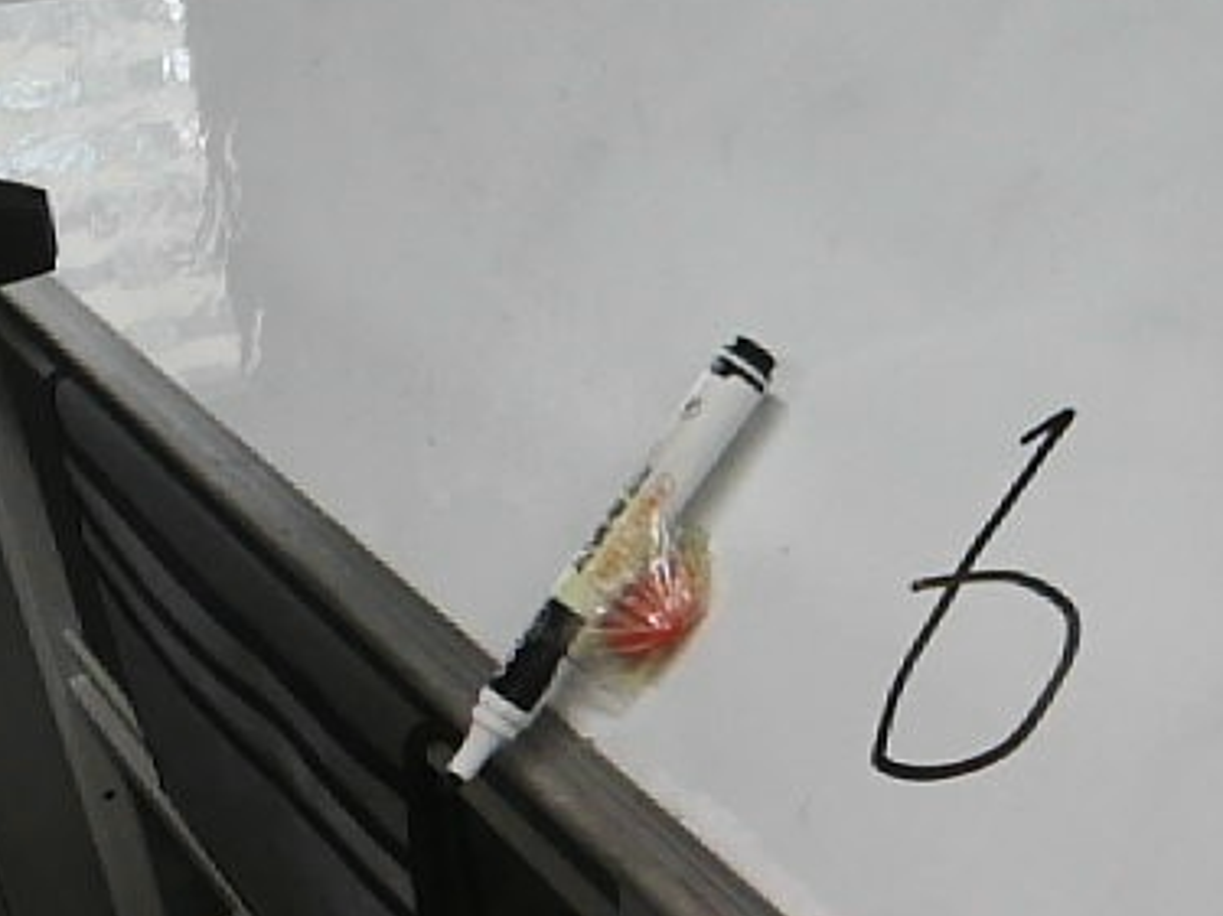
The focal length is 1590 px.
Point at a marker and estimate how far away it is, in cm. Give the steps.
Position in the image: (728, 389)
Opposite edges: (460, 777), (759, 346)
Size in the image = sqrt((759 - 460)^2 + (777 - 346)^2) = 525 px
Physical size ≈ 13.2 cm
Depth = focal length * physical size / size in the image = 1590 * 13.2 / 525 = 40.0 cm
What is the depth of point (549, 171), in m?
0.494
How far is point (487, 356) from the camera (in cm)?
48.2
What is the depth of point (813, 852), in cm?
35.9
